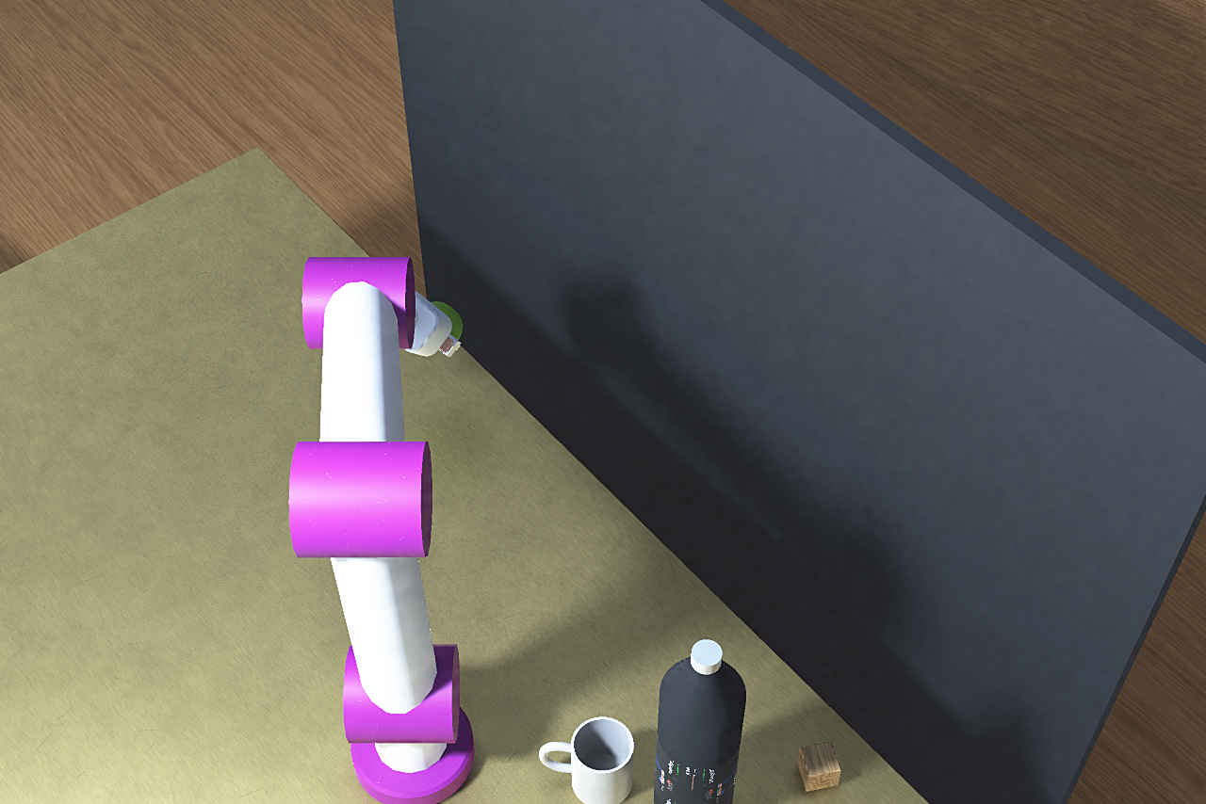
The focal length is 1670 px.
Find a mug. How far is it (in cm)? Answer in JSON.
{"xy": [596, 761], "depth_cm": 189.1}
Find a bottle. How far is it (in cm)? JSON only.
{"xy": [699, 729], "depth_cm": 165.8}
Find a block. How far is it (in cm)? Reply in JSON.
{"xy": [819, 766], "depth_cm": 185.1}
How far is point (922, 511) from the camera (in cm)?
209.4
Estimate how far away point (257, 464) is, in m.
2.167
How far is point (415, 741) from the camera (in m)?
1.774
